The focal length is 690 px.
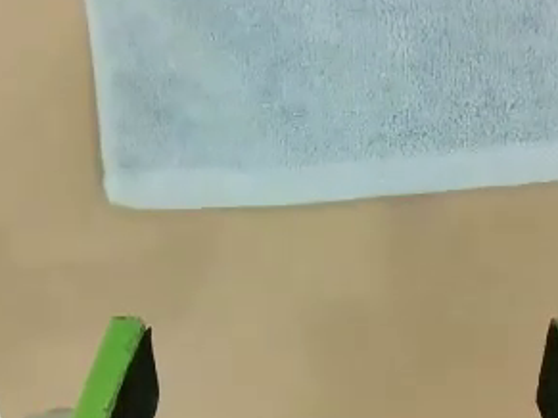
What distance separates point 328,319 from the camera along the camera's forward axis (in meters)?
0.31

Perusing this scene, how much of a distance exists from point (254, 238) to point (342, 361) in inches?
2.84

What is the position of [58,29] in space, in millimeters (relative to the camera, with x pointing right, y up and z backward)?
(-92, 72, -271)

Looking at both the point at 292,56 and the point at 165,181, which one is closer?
the point at 292,56

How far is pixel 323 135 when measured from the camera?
275 millimetres

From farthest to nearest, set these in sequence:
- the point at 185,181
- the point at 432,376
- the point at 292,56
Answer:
1. the point at 432,376
2. the point at 185,181
3. the point at 292,56

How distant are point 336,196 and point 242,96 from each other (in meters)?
0.06

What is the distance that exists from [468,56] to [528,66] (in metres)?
0.02

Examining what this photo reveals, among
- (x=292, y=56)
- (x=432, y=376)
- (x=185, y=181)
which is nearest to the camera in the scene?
(x=292, y=56)

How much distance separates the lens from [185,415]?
33.7 cm

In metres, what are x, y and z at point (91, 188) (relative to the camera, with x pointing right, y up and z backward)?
(-0.082, 0.008, -0.296)

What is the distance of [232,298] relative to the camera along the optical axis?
1.011ft

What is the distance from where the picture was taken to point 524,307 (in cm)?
29.5

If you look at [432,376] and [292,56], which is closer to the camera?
[292,56]

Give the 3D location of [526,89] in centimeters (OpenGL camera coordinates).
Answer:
(9.7, 4.6, -25.8)

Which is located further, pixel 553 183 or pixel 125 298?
pixel 125 298

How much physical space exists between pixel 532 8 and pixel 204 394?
23.0cm

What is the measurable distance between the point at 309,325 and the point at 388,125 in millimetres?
98

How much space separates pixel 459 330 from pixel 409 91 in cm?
11.2

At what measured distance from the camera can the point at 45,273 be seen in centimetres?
31.5

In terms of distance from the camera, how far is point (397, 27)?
25.5 cm

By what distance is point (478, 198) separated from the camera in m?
0.28

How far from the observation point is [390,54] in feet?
0.85
